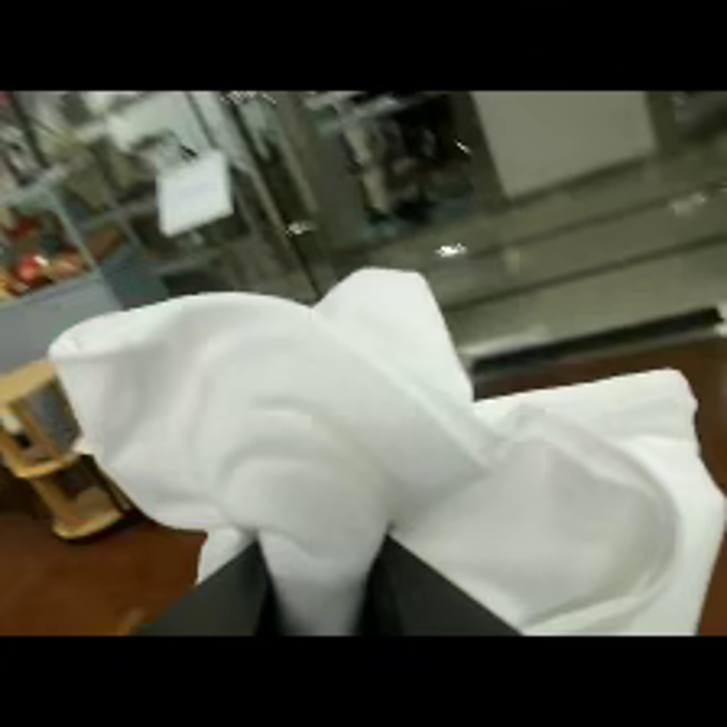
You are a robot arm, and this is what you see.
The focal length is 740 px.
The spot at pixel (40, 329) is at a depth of 299 cm.
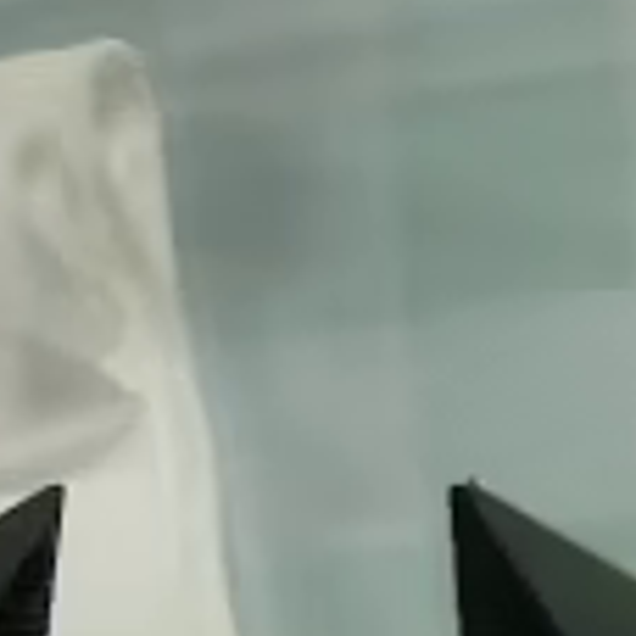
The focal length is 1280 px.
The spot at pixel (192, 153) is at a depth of 23 cm.
